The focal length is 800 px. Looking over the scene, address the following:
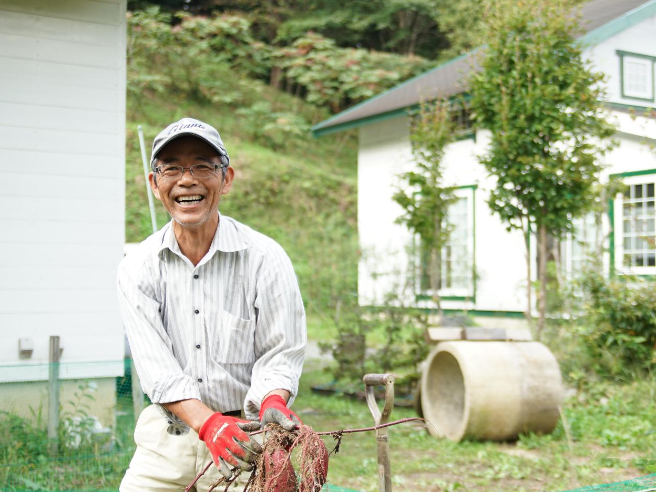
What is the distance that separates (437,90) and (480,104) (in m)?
4.33

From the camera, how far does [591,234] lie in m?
12.5

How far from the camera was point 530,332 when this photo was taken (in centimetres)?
934

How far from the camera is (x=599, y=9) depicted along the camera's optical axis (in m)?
15.8

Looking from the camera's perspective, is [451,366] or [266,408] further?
[451,366]

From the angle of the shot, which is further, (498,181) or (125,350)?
(498,181)

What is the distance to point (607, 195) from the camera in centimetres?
1166

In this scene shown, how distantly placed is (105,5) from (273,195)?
46.5ft

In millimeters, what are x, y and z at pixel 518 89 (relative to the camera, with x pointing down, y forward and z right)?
(-1818, 9167, 2214)

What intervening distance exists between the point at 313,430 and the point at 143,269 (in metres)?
0.84

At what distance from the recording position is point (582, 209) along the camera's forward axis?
9235 mm

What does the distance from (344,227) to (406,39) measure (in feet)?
42.3

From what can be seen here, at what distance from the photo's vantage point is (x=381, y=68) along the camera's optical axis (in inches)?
955

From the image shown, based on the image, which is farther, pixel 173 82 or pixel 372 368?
pixel 173 82

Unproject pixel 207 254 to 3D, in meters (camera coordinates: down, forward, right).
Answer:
(0.03, 2.78, -0.41)

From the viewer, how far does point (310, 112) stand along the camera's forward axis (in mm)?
25214

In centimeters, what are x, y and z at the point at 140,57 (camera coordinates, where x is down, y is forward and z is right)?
(-502, 2158, -499)

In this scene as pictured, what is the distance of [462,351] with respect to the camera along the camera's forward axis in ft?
23.4

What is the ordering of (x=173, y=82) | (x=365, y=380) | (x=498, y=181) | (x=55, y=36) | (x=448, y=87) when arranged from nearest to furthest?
(x=365, y=380)
(x=55, y=36)
(x=498, y=181)
(x=448, y=87)
(x=173, y=82)

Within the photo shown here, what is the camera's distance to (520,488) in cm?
560

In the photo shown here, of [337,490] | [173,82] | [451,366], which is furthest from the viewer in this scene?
[173,82]

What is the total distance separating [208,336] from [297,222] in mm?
17329

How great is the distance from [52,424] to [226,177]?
342cm
